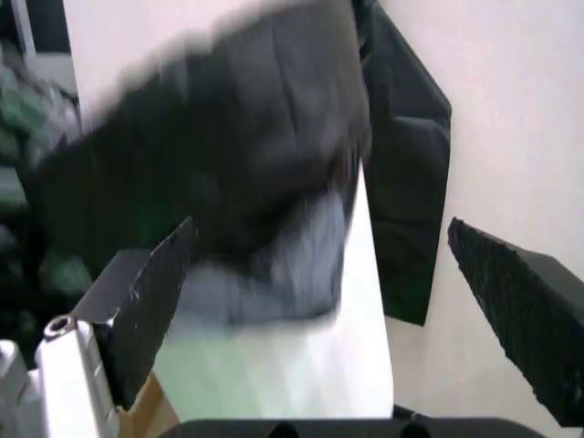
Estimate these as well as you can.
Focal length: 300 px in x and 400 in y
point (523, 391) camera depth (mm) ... 452
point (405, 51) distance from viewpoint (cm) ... 40
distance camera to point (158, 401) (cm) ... 59
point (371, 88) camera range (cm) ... 42
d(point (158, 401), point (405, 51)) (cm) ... 64
